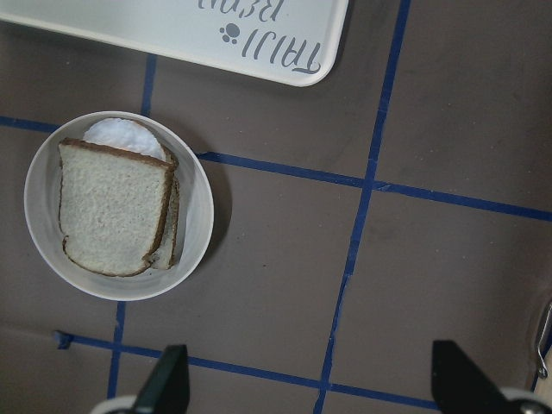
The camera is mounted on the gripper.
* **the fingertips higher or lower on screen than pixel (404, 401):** Higher
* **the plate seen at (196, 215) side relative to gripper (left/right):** Left
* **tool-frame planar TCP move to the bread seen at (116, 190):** Left: 17 cm, up: 5 cm
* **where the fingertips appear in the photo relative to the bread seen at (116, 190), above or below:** Below
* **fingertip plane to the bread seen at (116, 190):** 24 cm
